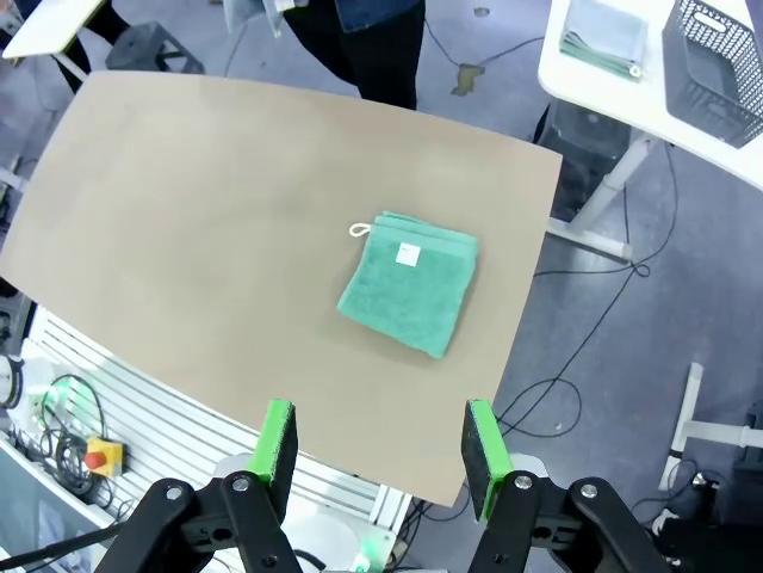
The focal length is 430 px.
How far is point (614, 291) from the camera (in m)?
1.49
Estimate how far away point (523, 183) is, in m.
0.68
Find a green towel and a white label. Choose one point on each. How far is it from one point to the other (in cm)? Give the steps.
Green towel: pixel (407, 289), depth: about 63.0 cm
White label: pixel (409, 251), depth: about 64.7 cm
Gap across the image: about 5.8 cm
Depth gap = 64.7 - 63.0 = 1.7 cm
Total distance = sqrt(gap across the image^2 + depth gap^2) = sqrt(5.8^2 + 1.7^2) = 6.0 cm
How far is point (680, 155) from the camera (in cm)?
155.3
